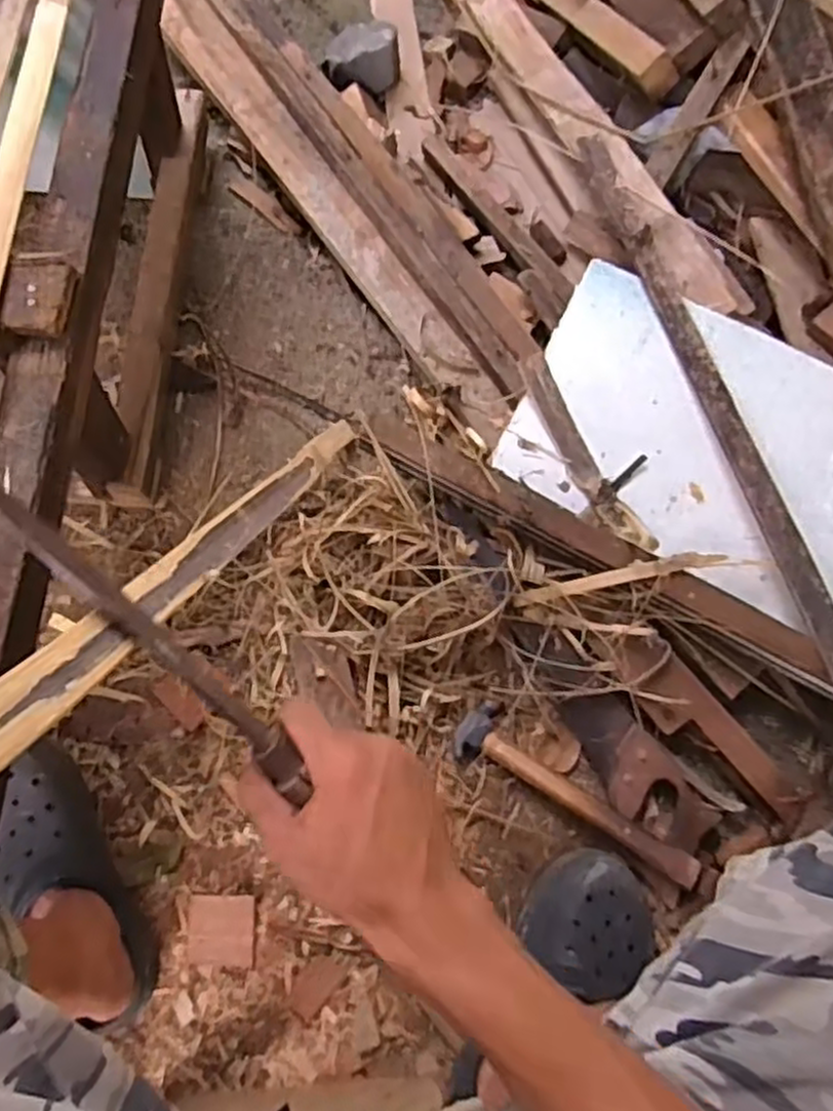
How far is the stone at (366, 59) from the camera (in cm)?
108.3
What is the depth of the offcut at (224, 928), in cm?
75.0
